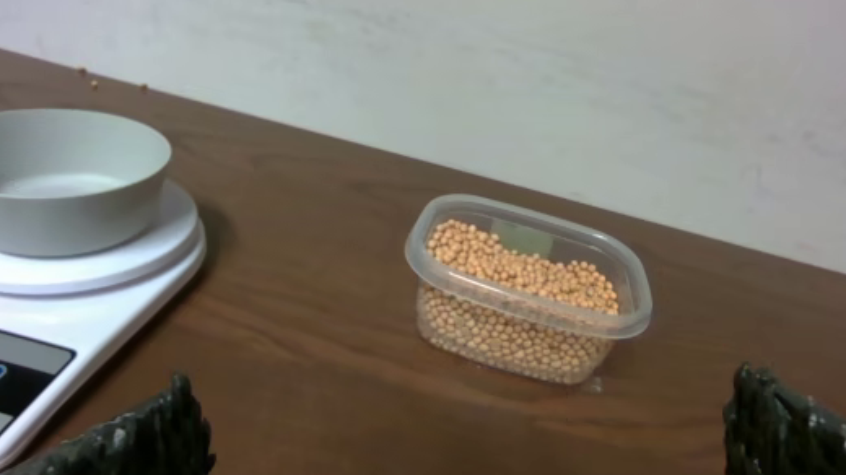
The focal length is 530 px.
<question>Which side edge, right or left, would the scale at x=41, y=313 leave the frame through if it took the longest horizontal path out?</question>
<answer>right</answer>
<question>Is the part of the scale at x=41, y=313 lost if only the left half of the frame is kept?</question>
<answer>no</answer>
